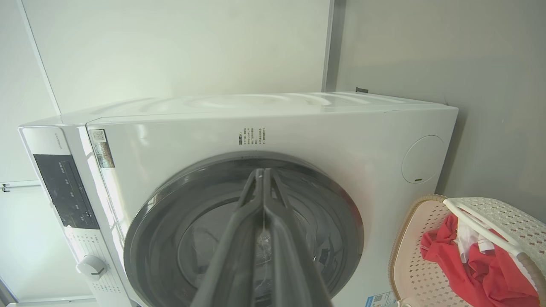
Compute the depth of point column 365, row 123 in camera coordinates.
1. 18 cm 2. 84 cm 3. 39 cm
3
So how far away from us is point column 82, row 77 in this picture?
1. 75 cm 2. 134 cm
1
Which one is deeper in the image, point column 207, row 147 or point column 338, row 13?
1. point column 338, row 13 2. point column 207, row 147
1
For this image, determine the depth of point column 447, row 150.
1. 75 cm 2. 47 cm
2
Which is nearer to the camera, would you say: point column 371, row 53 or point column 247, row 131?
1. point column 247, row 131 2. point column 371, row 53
1
